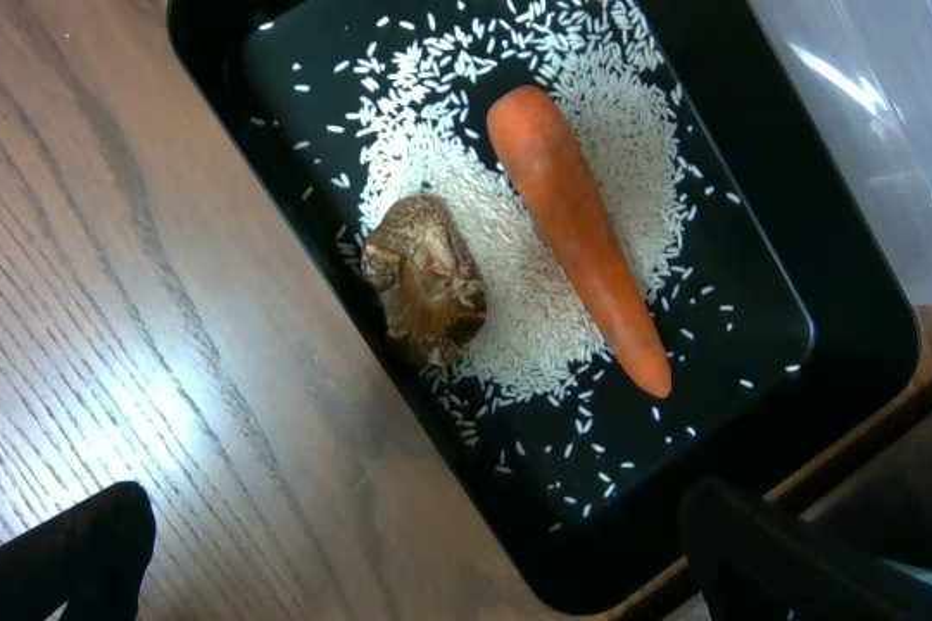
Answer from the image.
Based on the photo, the length of the smooth tapered orange carrot at 535,140 is estimated at 14 cm.
The breadth of the smooth tapered orange carrot at 535,140 is about 2 cm.
Relative to the camera, the shallow black tray at 806,283 sits at a depth of 25 cm.
The depth of the smooth tapered orange carrot at 535,140 is 21 cm.
